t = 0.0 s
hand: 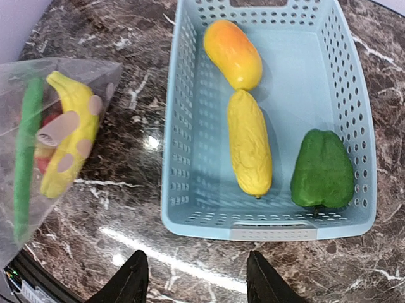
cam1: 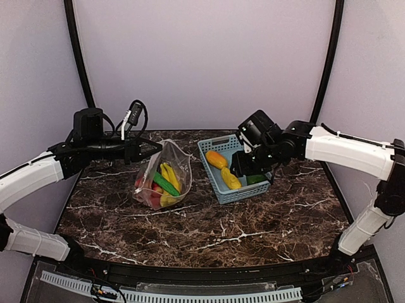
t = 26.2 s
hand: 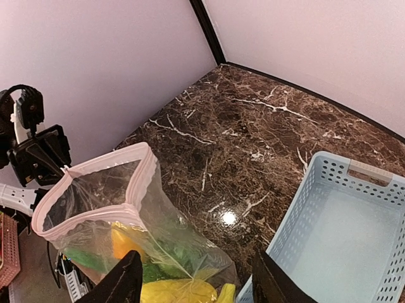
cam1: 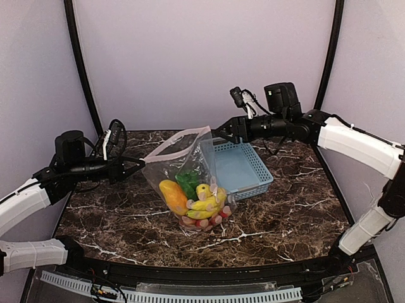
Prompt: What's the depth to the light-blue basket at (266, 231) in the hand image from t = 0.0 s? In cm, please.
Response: 17.5 cm

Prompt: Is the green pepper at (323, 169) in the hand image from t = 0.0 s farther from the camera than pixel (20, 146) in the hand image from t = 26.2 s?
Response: nope

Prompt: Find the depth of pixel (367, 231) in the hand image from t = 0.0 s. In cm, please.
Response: 21.8 cm

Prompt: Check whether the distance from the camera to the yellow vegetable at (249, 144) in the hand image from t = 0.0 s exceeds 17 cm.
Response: yep

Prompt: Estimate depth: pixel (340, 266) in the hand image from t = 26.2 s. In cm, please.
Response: 26.8 cm

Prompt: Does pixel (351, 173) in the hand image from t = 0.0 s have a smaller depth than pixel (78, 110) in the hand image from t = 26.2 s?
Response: yep

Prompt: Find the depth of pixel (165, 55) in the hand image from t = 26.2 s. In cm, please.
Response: 69.3 cm

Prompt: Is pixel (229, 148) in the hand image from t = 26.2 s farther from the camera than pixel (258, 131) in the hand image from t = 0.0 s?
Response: yep

